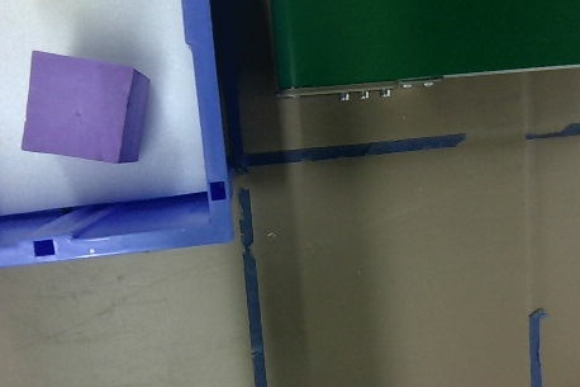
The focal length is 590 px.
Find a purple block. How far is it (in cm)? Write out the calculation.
Position in the image: (88, 104)
Edges: (28, 100), (144, 116)
Span in the image = √((144 - 28)² + (116 - 100)²) = 117 px
Actual span ≈ 7.2 cm
Distance = focal length × actual span / span in the image = 590 × 7.2 / 117 = 36.3 cm
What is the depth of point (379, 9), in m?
0.386
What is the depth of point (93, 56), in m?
0.408
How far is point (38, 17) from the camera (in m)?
0.402
